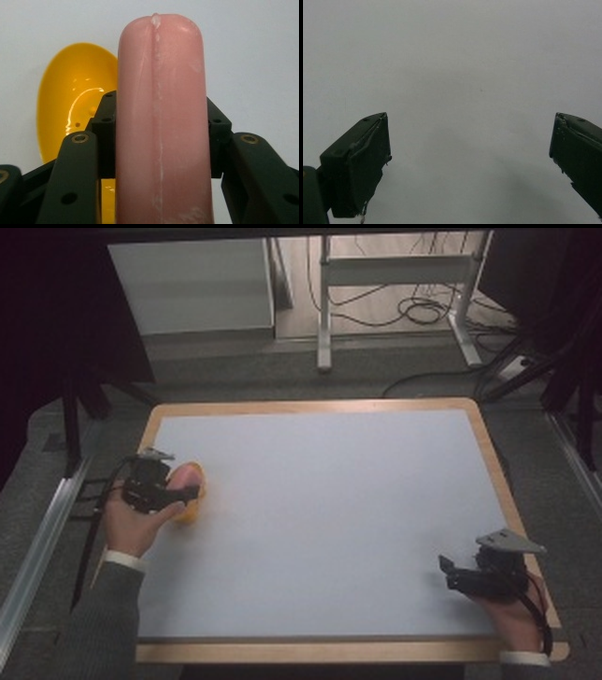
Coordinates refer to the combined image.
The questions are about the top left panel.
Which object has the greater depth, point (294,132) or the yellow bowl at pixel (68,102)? That's point (294,132).
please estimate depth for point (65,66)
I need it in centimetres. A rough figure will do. Around 15 centimetres.
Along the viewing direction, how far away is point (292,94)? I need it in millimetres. Maybe 224 millimetres.
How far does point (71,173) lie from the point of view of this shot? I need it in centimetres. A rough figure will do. It's roughly 6 centimetres from the lens.
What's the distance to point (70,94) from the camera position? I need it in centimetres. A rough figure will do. The depth is 16 centimetres.
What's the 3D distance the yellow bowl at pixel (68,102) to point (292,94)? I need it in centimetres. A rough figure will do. Somewhere around 23 centimetres.
